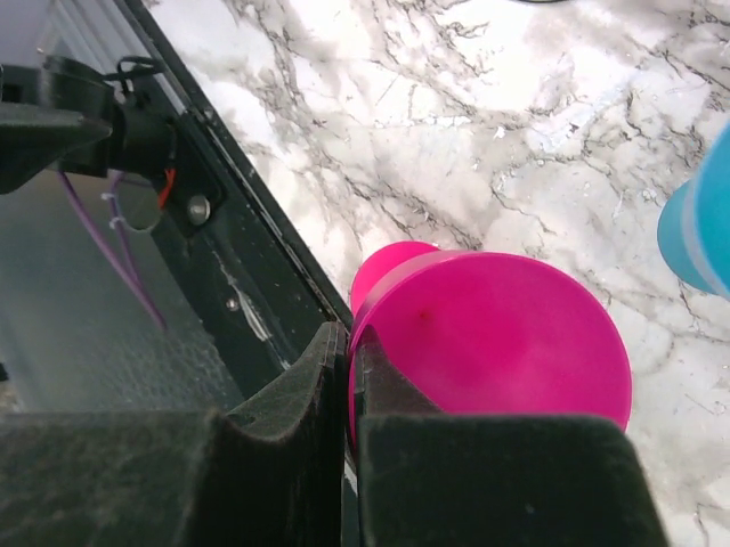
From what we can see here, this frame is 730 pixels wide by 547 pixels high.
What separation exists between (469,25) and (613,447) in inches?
13.64

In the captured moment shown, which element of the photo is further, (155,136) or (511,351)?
(155,136)

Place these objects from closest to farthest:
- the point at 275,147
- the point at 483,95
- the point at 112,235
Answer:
1. the point at 483,95
2. the point at 275,147
3. the point at 112,235

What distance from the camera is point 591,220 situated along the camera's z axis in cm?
28.3

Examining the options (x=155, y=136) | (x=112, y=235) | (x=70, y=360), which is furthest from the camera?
(x=70, y=360)

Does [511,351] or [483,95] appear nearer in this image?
[511,351]

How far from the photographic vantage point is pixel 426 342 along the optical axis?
0.548ft

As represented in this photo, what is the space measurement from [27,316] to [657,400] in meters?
0.742

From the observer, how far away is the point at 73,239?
557 millimetres

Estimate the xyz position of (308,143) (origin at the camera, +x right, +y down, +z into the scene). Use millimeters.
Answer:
(-52, -116, 386)

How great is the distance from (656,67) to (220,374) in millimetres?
429

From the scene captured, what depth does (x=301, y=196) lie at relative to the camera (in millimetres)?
391

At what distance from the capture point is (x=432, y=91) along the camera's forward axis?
330mm

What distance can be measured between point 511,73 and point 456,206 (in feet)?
0.318

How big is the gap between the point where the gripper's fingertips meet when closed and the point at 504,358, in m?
0.057

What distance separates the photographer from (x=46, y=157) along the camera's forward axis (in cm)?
17.9

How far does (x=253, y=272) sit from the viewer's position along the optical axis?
42.0 cm

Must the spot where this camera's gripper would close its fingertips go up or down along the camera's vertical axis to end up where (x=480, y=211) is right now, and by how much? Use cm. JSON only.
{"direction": "up", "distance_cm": 6.6}

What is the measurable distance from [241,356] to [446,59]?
0.314 metres

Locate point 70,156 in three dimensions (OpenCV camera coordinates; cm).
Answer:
(-23.7, -9.6, 35.1)

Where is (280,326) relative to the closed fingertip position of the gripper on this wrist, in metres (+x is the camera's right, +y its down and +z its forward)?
(-0.075, 0.026, 0.258)

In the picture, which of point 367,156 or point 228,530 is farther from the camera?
point 367,156

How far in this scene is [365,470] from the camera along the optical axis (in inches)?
1.20

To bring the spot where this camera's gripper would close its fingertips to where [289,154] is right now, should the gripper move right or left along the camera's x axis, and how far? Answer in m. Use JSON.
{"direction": "left", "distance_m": 0.064}

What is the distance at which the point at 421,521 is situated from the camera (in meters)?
0.028

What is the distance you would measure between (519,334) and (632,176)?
0.179 metres

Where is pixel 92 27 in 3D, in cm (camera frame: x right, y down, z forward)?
(-33.0, -29.8, 52.8)
